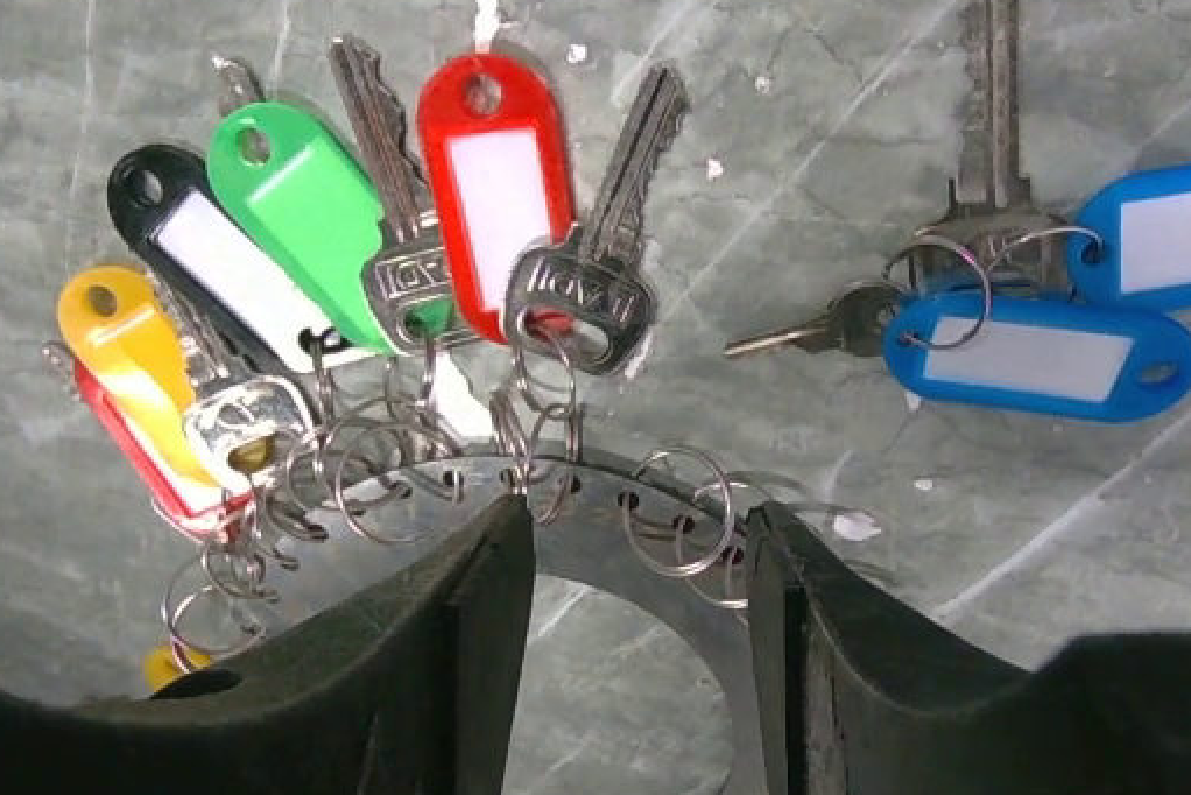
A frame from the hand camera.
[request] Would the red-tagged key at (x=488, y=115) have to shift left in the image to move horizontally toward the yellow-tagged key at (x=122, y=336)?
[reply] yes
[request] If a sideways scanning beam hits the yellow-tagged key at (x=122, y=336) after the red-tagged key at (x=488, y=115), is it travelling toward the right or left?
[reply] left
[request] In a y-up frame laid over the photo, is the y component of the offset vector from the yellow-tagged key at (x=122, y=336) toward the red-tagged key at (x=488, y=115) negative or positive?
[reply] positive
